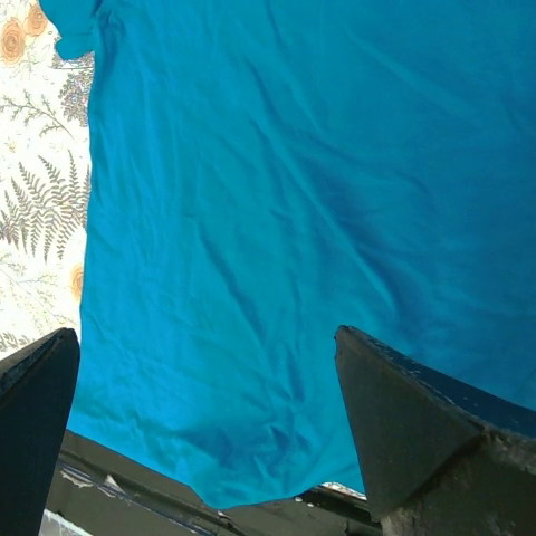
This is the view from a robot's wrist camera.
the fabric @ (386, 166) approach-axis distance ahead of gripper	0.139 metres
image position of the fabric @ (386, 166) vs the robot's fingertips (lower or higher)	higher
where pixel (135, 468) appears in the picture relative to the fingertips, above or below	below
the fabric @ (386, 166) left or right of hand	right
